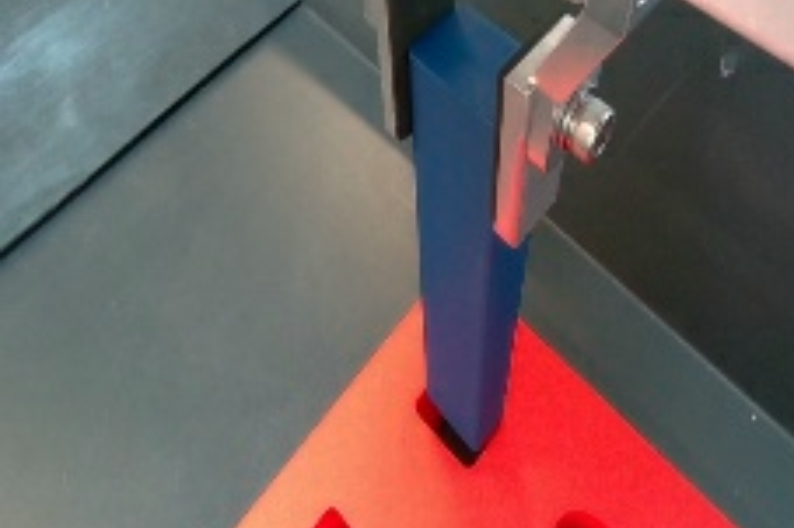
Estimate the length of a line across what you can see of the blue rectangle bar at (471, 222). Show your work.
Real size ≈ 14.6 cm
Edge pixels: (460, 12), (483, 445)
Size in pixels = √((483 - 460)² + (445 - 12)²) = 434 px
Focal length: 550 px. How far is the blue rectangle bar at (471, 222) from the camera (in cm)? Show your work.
Distance from the camera = focal length · real size / size in pixels = 550 · 14.6 / 434 = 18.5 cm
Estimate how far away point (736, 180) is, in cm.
26.4
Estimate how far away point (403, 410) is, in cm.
25.5
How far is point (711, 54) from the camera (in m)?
0.252
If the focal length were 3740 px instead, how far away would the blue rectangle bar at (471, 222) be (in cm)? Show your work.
Distance from the camera = focal length · real size / size in pixels = 3740 · 14.6 / 434 = 125.8 cm
